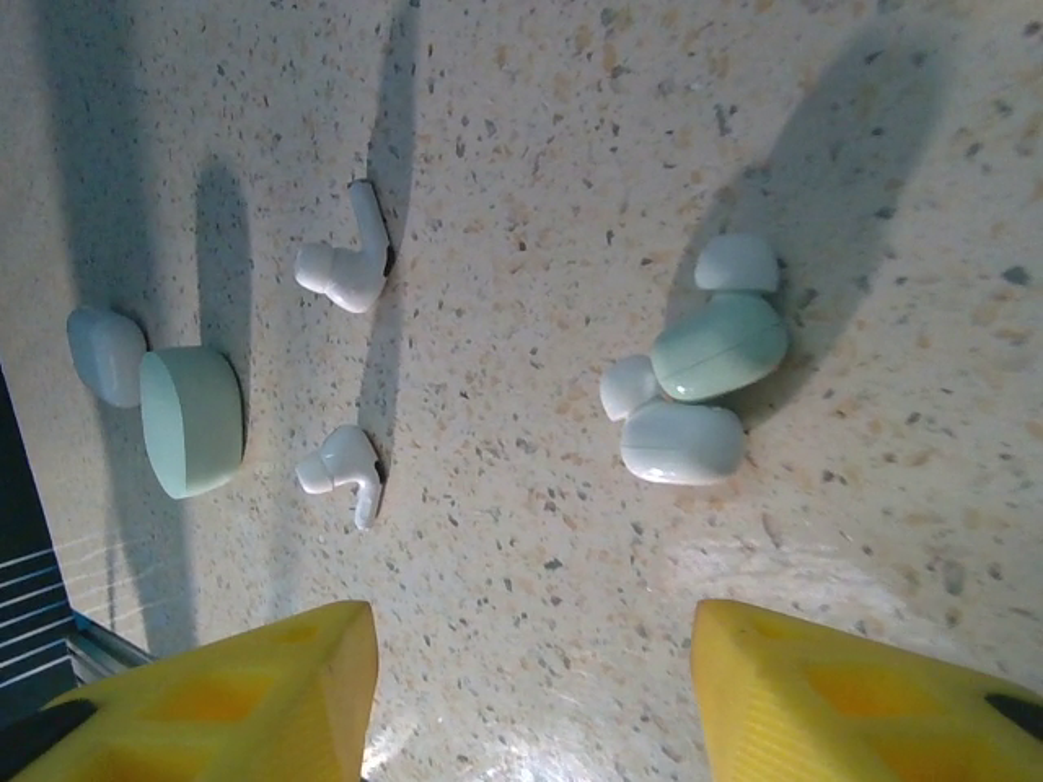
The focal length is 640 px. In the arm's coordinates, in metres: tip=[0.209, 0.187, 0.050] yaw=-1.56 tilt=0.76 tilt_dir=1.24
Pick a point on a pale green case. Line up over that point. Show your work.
Pale green case: at (193, 421)
Going straight down, the gripper lands at: (676, 539)
Gap right in the image ≈ -0.178 m
Gap up in the image ≈ -0.002 m
Image right, in the arm's axes = (cos(yaw), sin(yaw)) = (cos(-1.56), sin(-1.56)) = (0.011, -1.000)
Image up, in the arm's axes = (-sin(yaw), cos(yaw)) = (1.000, 0.011)
Move = gap right × image right + gap up × image up = -0.178 × (0.011, -1.000) + (-0.002) × (1.000, 0.011) = (-0.004, 0.178) m
New position = tip + move = (0.209, 0.187) + (-0.004, 0.178) = (0.205, 0.365) m
Length of the move = √((-0.004)² + 0.178²) = 0.178 m
Already lined up (within 0.02 m)? 0.178 ≥ 0.02, so no
